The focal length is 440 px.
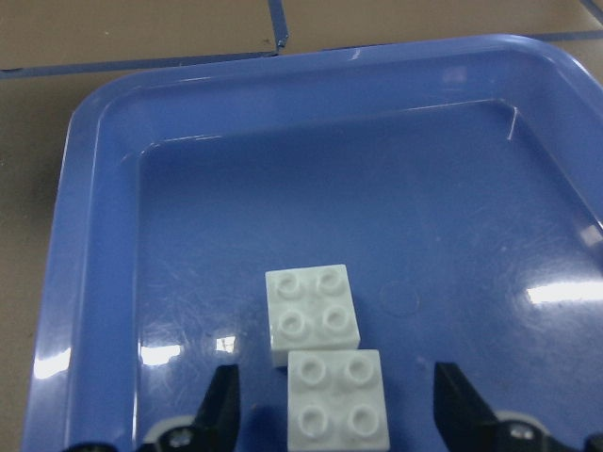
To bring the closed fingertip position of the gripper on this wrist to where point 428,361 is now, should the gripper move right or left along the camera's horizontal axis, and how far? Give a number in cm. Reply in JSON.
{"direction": "right", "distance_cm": 3.7}

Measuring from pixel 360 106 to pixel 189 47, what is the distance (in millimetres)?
129

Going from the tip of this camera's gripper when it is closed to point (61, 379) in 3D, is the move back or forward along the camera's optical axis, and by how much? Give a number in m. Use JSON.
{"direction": "back", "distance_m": 0.024}

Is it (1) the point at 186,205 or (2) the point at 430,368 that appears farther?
(1) the point at 186,205

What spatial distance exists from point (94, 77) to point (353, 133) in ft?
0.55

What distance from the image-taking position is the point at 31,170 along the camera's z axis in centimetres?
22.9

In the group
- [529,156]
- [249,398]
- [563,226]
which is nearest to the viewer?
[249,398]

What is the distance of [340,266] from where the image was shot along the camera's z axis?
173mm

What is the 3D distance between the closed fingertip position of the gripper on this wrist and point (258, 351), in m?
0.03

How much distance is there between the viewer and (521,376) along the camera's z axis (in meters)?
0.17

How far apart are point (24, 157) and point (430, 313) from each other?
0.22 m

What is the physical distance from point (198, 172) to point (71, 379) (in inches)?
4.72

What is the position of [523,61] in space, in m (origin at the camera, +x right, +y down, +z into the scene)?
(0.124, -0.093, 0.247)

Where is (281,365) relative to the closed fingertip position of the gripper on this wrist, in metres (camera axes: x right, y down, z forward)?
(-0.020, -0.005, 0.006)

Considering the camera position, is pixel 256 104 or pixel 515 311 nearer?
pixel 515 311

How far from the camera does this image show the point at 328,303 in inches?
6.49

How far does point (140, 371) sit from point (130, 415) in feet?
0.05

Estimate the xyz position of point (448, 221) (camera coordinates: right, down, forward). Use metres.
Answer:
(0.069, -0.002, 0.211)

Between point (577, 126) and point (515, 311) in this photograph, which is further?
point (577, 126)

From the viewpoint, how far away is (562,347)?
0.17 metres

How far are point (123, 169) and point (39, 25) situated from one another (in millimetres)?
176

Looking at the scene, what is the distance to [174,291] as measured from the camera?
188mm

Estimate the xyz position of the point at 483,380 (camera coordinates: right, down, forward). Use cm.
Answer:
(6.9, 5.9, 16.7)

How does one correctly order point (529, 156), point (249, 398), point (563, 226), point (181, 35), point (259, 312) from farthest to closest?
point (181, 35), point (529, 156), point (563, 226), point (259, 312), point (249, 398)

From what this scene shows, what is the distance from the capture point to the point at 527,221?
0.21 meters

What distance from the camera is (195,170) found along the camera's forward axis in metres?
0.23

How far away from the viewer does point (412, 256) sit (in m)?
0.20
